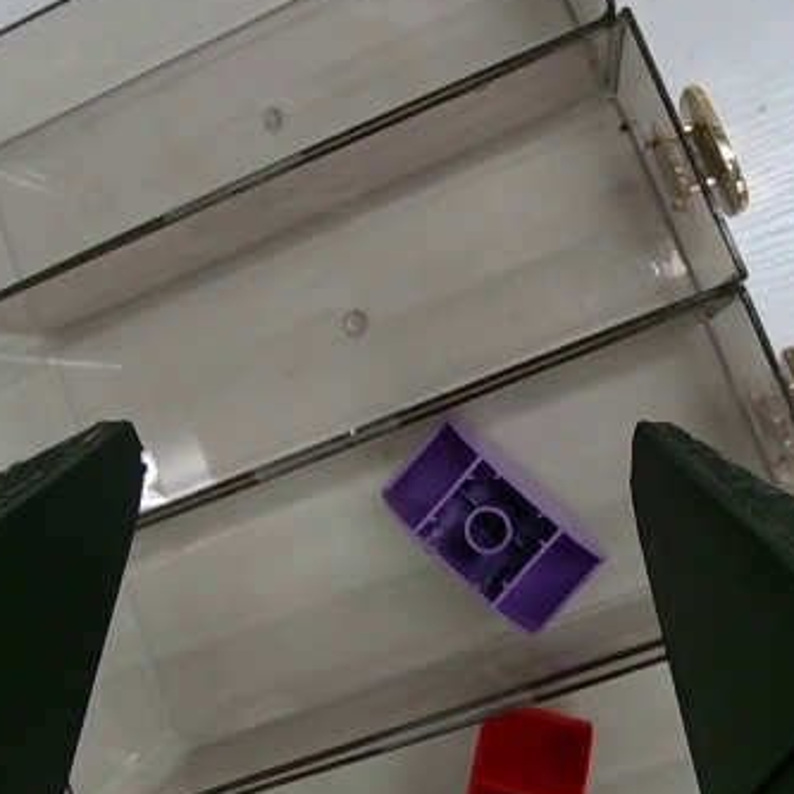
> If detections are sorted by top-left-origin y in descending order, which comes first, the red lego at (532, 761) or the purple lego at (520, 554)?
the red lego
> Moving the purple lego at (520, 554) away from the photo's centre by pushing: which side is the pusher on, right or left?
left
